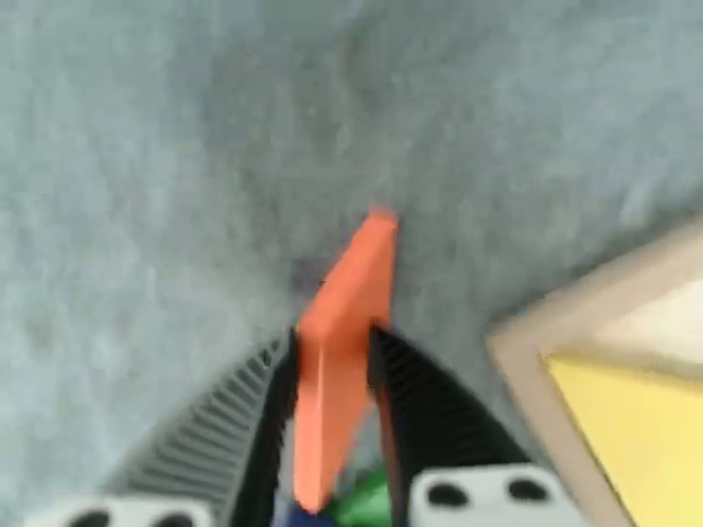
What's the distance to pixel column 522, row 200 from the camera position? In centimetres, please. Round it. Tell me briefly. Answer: Looks like 12 cm.
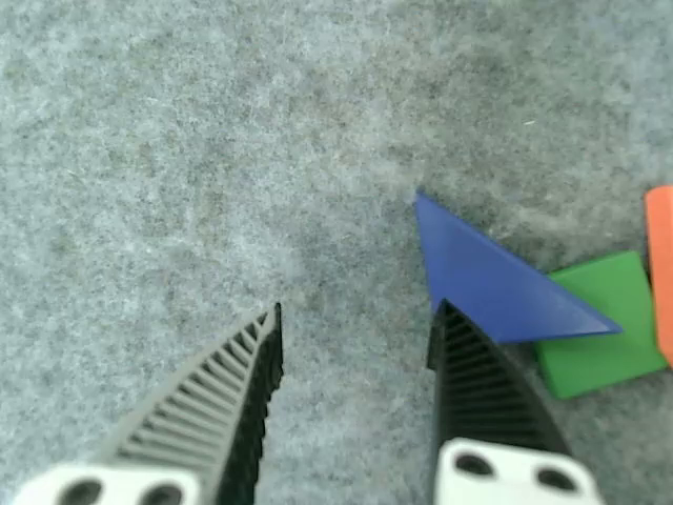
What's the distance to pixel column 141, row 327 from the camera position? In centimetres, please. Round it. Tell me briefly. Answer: Looks like 15 cm.
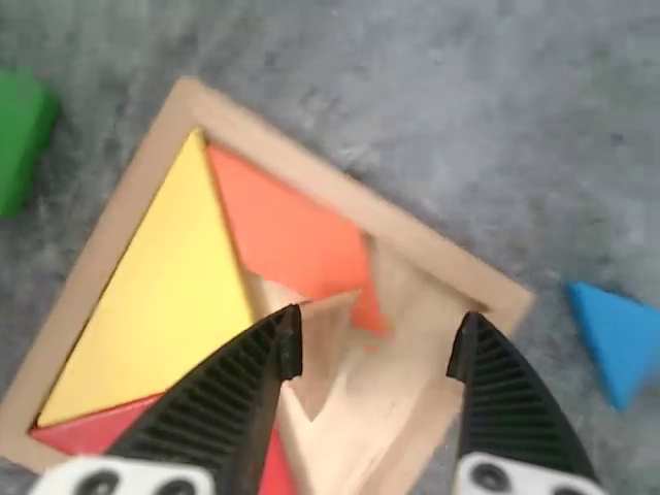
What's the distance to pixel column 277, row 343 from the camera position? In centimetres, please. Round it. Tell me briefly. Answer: Looks like 11 cm.
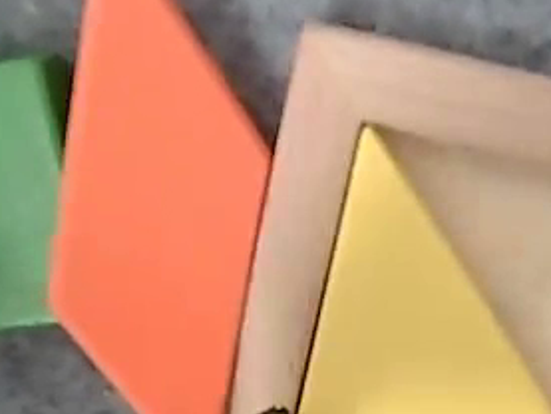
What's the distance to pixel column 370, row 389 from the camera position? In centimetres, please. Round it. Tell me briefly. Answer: Looks like 12 cm.
